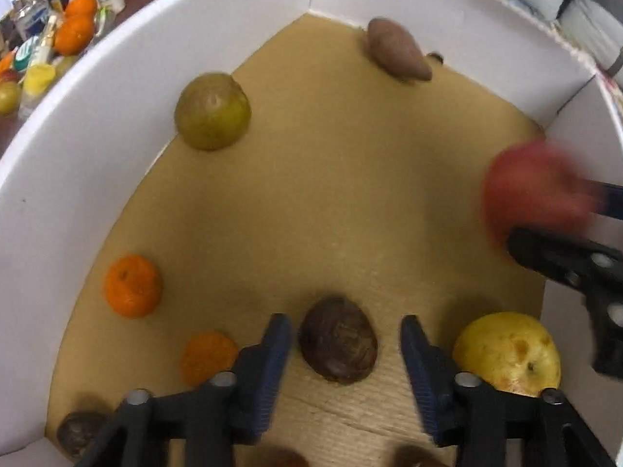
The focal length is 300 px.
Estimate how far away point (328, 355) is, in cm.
11.8
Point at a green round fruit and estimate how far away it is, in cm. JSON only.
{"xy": [212, 111], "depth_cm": 14.5}
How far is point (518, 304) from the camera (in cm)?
18.4
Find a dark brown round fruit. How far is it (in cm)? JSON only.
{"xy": [338, 345], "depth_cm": 12.0}
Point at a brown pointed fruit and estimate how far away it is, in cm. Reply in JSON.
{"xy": [395, 49], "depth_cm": 20.7}
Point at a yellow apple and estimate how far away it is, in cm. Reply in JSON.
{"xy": [509, 354], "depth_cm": 12.1}
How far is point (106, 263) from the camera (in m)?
0.140
